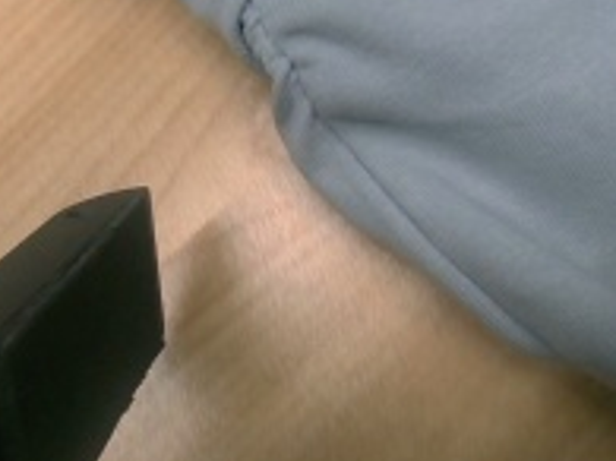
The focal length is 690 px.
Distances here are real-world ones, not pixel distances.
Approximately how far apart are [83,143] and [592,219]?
0.084m

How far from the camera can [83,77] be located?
12.3 centimetres

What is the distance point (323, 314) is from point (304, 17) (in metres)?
0.047

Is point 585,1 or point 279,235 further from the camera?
point 279,235

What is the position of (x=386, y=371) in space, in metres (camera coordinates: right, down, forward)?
(0.013, 0.022, 0.111)

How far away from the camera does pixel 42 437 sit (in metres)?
0.068

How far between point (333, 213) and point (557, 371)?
0.043m

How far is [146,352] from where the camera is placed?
0.089 m

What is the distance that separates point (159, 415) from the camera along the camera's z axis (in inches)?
4.53

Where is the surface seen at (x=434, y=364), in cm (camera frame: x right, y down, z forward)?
(2.0, 2.1, 11.0)

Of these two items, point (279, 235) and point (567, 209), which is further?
point (279, 235)

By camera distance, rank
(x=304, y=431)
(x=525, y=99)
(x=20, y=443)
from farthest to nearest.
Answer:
(x=304, y=431) → (x=525, y=99) → (x=20, y=443)

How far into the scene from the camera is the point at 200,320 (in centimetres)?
11.5

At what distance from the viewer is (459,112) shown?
92 mm

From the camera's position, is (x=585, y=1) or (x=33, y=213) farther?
(x=33, y=213)

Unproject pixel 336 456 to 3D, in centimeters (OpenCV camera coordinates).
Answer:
(0.5, 3.5, 11.0)

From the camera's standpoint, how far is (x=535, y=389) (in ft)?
0.350

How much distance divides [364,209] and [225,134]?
33 mm

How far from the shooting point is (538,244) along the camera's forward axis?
0.297 ft

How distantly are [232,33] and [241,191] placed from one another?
0.091 ft

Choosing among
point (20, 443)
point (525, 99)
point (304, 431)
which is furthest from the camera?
point (304, 431)

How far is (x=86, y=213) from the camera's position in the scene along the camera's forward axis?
0.282ft
